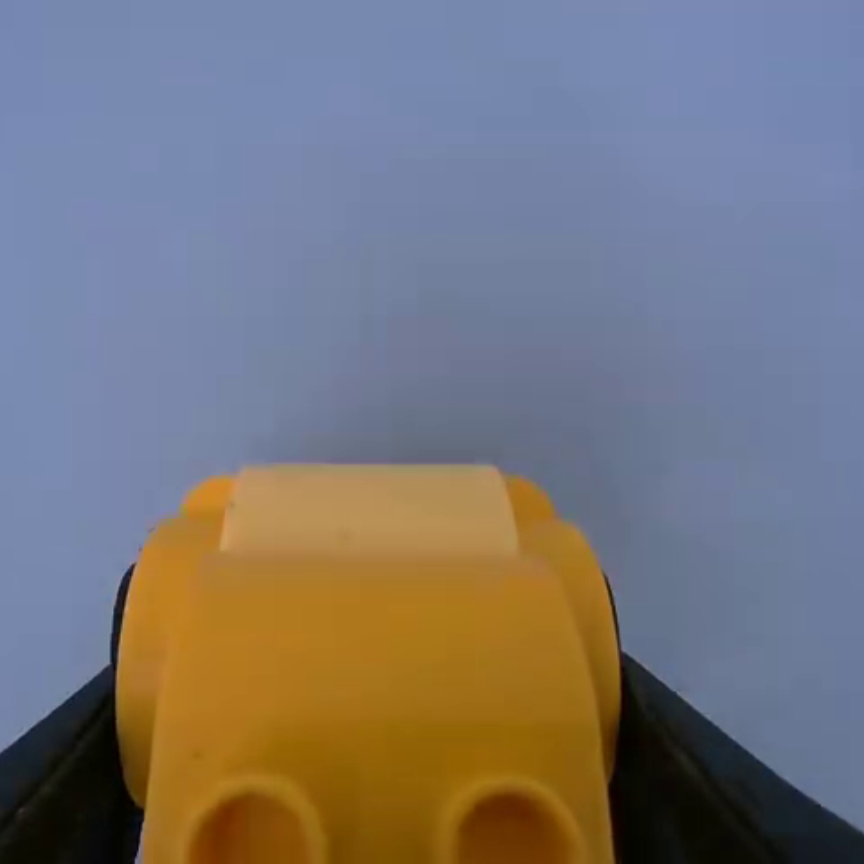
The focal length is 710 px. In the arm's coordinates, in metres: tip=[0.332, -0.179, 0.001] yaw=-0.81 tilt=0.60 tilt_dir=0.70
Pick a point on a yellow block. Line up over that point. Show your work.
Yellow block: pixel (378, 684)
Going straight down, the gripper lands at: (367, 699)
Gap right in the picture ≈ 0.000 m
Gap up in the picture ≈ 0.007 m
Picture right, in the arm's axes = (cos(yaw), sin(yaw)) = (cos(-0.81), sin(-0.81)) = (0.689, -0.724)
Picture up, in the arm's axes = (-sin(yaw), cos(yaw)) = (0.724, 0.689)
Move = gap right × picture right + gap up × picture up = 0.000 × (0.689, -0.724) + 0.007 × (0.724, 0.689) = (0.005, 0.005) m
Goal = tip + move = (0.332, -0.179) + (0.005, 0.005) = (0.337, -0.174) m
Length of the move = √(0.005² + 0.005²) = 0.007 m
Already lined up (within 0.02 m)? 0.007 < 0.02, so yes
